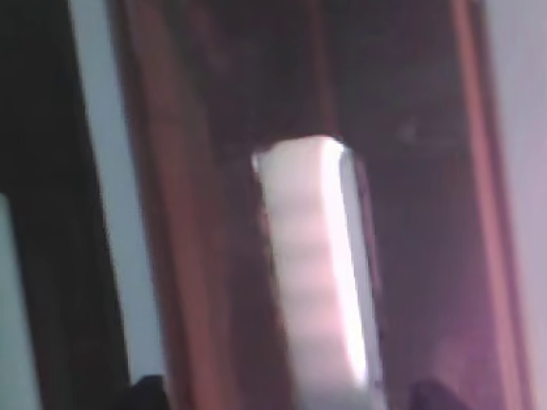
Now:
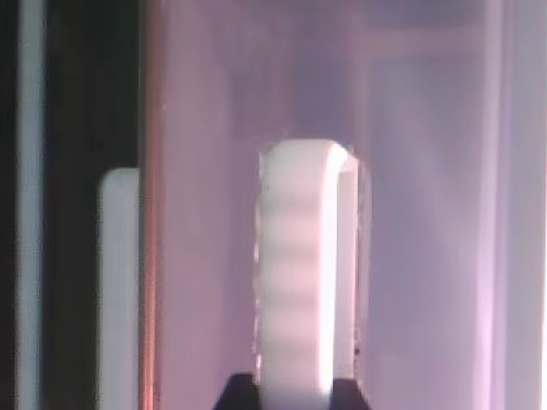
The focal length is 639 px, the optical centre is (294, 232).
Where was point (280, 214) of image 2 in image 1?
moved
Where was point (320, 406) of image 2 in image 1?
moved
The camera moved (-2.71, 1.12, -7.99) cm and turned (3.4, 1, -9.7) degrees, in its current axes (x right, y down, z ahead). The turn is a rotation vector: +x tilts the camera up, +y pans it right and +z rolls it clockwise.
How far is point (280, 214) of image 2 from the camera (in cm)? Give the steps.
Same point in image 1: it moved, so can't triangulate
Estimated depth: about 10.6 cm
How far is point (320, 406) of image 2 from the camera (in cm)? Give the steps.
Same point in image 1: it moved, so can't triangulate
Estimated depth: about 10.0 cm
